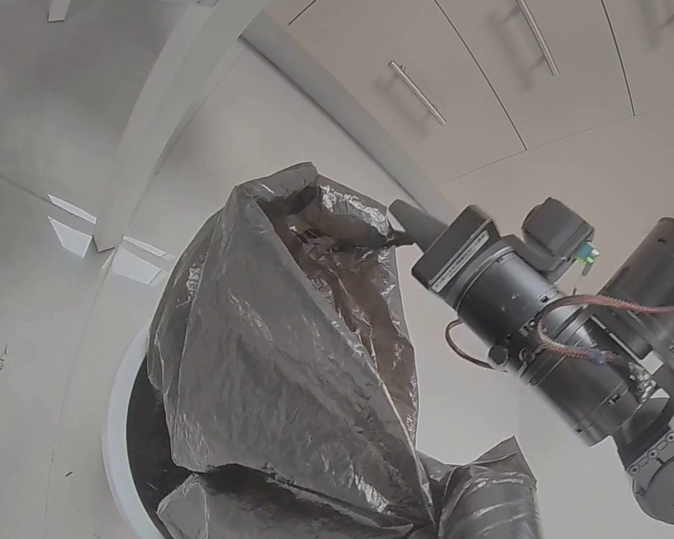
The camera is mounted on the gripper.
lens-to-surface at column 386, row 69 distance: 604 mm.
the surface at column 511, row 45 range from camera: 494 mm.
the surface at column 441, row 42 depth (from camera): 533 mm.
